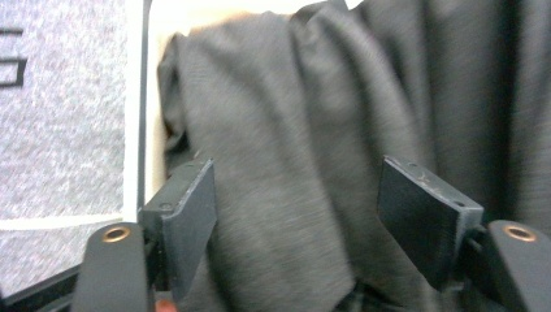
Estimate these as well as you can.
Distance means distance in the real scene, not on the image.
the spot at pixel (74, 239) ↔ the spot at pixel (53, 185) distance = 6 inches.
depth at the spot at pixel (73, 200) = 27 inches.
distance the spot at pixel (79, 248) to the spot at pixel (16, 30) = 24 inches.
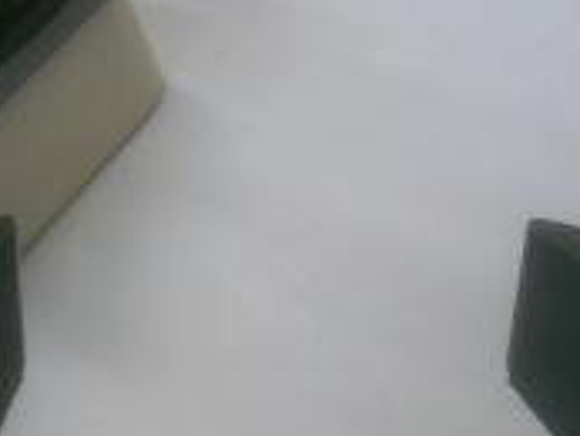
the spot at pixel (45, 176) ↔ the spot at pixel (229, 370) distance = 5 inches.
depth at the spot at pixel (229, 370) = 11 inches.
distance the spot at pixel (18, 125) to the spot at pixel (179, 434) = 6 inches.
